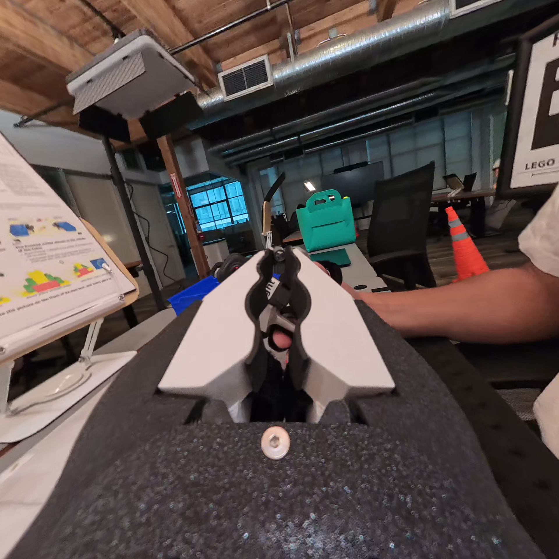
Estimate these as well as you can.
Distance from the surface at (293, 114) to the surface at (156, 66), in feet? Digits only.
17.2

Distance from the surface at (432, 42) to the surface at (254, 15), in feet? Digits only.
7.3

Distance from the surface at (458, 234) to the surface at (314, 36), in feet? Digits only.
11.6

Need the camera-distance difference: the surface at (458, 234) minus the surface at (156, 66). (in feet) Digits only.
4.3

Tell me how far into the scene the surface at (337, 407) sits, measured from the camera. (in feet) Digits only.
0.2

depth from camera for the surface at (432, 42)
(in feet) Digits only.
9.4

